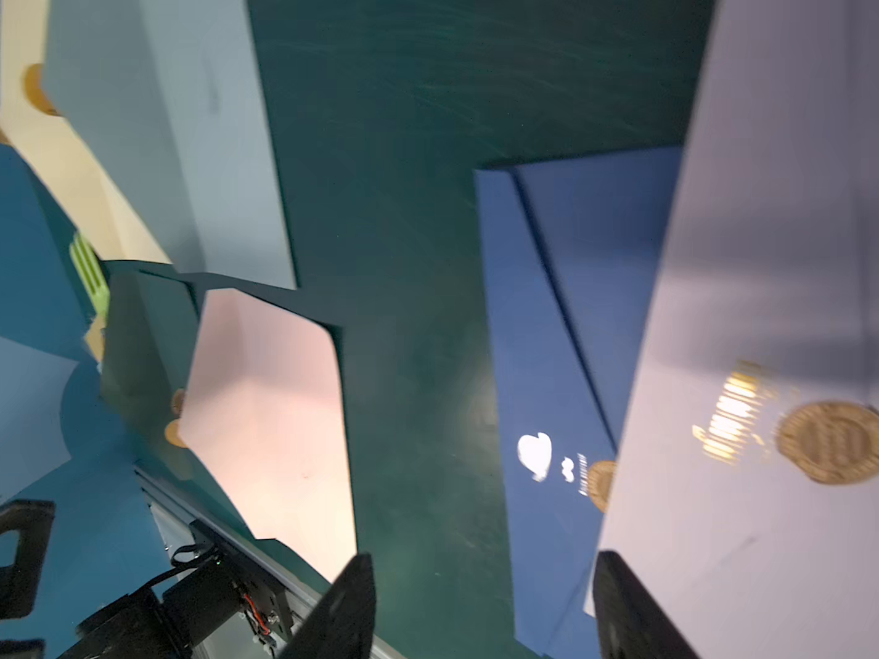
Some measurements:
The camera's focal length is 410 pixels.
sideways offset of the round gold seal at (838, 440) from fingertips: Right by 0.10 m
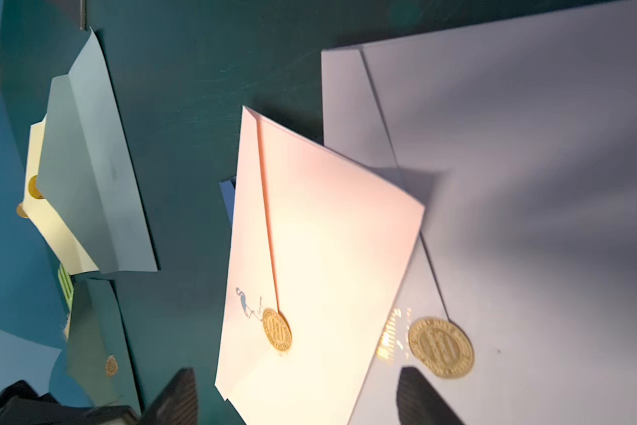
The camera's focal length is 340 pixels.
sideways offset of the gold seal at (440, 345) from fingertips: Right by 0.06 m
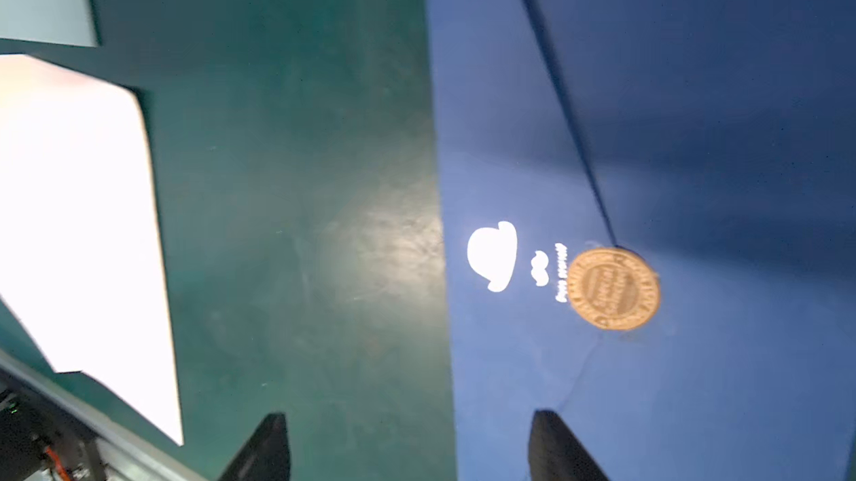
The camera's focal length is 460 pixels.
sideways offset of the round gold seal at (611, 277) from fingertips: Right by 0.06 m
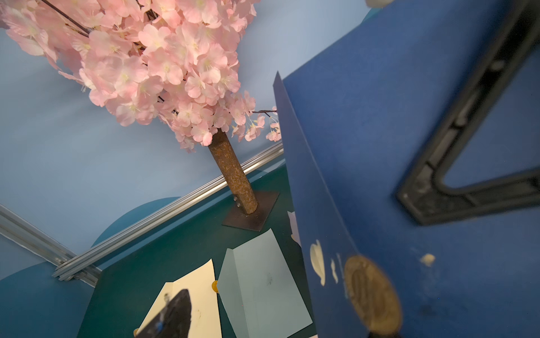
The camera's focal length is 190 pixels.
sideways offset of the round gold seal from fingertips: Right by 0.03 m
